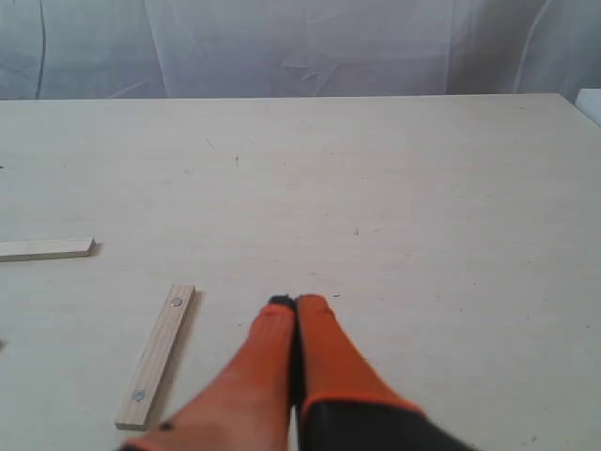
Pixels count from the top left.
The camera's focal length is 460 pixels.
### What's the range from the camera to the spot at x=583, y=101?
63.5cm.

### I want to know how far the spot at x=376, y=413 is from the camera.
6.8cm.

### Is the spot at x=263, y=421 more than 3cm from where the picture was taken? Return a boolean.
True

### How much further from the camera does the spot at x=14, y=46 appear to be than the spot at x=196, y=225?
36.0cm.

### Estimate depth: the spot at x=536, y=186.
47.2cm.

### what is distance of the spot at x=115, y=142 to the camera
56.3cm.

